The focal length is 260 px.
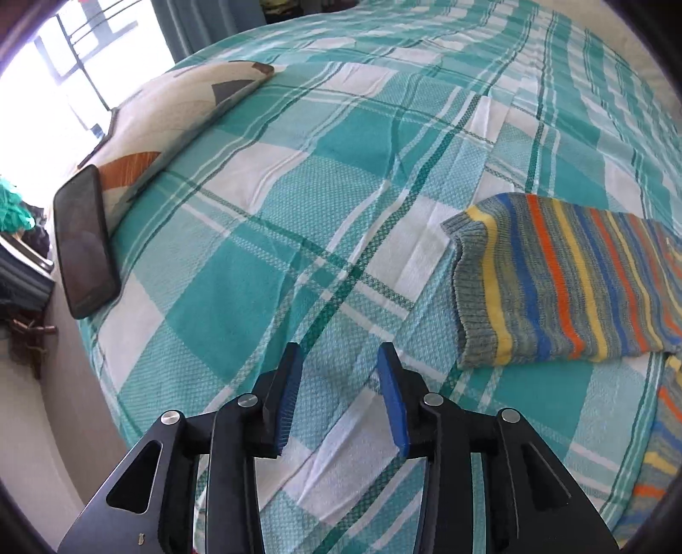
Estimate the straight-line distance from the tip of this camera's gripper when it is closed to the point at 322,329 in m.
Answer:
0.014

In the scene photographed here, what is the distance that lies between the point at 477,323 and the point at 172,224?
9.26 inches

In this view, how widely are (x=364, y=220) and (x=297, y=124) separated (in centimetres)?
13.8

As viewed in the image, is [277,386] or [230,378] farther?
[230,378]

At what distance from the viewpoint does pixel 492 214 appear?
5.37 inches

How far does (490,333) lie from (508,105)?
10.14 inches

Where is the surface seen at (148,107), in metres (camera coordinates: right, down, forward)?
(-0.249, -0.231, 0.219)

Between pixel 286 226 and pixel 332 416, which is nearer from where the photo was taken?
pixel 332 416

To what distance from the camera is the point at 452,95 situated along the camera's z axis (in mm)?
203

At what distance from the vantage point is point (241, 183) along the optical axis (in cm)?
19.7

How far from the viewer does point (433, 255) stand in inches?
5.71

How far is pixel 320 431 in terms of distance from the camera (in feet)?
0.375

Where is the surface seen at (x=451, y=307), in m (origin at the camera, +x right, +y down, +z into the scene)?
(0.061, 0.013, 0.132)

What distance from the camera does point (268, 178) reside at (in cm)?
19.3

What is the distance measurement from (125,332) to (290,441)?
15.5cm

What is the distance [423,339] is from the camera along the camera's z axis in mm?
127

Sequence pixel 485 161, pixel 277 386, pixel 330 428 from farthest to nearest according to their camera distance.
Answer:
pixel 485 161 > pixel 330 428 > pixel 277 386

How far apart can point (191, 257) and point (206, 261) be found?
16 mm

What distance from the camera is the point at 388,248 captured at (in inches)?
5.94

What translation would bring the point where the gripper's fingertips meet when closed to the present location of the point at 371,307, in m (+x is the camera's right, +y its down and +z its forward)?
(0.018, -0.021, 0.007)

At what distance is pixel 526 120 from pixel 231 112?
1.124 feet

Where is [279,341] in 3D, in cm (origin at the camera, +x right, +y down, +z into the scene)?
(-3.1, 3.2, 13.6)

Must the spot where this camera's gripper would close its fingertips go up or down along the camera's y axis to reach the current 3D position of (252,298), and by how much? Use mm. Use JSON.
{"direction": "up", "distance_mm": 25}

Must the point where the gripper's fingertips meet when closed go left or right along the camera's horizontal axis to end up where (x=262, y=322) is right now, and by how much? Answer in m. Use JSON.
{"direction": "left", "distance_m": 0.042}

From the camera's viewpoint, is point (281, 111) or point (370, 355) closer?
point (370, 355)

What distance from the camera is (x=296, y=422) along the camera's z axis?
118 millimetres

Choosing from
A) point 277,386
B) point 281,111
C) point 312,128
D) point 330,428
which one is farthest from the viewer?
point 281,111
